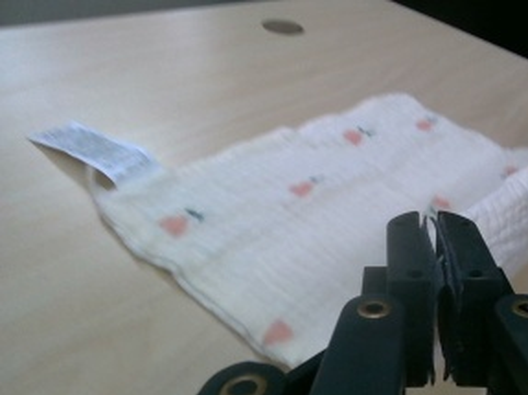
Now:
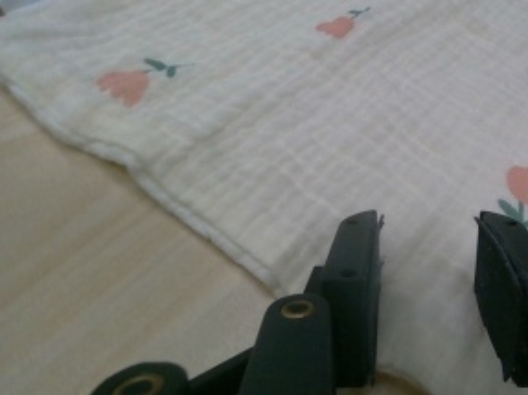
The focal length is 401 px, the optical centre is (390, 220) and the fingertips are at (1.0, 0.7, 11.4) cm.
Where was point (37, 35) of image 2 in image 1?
[131, 198]
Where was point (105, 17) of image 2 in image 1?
[168, 187]
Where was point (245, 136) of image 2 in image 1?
[238, 255]
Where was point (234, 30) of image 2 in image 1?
[239, 192]
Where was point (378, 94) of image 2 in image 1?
[321, 230]
